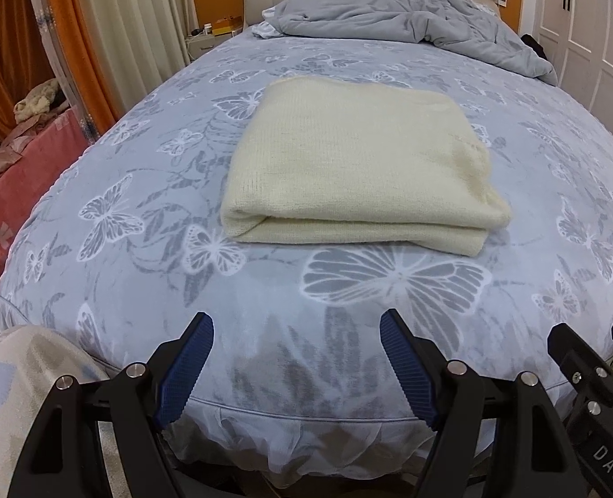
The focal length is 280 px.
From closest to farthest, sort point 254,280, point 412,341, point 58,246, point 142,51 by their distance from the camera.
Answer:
point 412,341, point 254,280, point 58,246, point 142,51

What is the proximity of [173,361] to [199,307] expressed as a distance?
128mm

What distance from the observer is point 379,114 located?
0.236 m

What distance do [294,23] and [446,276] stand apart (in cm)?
112.2

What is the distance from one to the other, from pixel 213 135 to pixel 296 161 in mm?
214

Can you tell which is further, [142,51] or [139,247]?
[142,51]

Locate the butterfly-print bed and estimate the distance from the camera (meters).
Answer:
(117, 262), 0.222 meters

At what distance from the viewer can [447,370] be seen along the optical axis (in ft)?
0.233

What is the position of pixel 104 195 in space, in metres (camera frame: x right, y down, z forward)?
(-0.267, -0.069, 0.289)

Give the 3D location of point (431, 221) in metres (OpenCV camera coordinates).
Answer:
(0.097, -0.021, 0.199)

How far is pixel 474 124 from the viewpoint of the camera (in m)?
0.366

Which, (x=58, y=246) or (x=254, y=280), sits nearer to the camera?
(x=254, y=280)

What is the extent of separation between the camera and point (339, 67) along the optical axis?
1.775ft

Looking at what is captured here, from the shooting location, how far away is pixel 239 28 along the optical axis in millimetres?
1417

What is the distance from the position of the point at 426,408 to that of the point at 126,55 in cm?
172.8

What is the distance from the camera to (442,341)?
17.2cm

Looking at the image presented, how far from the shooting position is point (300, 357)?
0.573 feet

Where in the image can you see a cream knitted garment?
(354,164)

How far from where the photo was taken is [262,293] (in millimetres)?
203
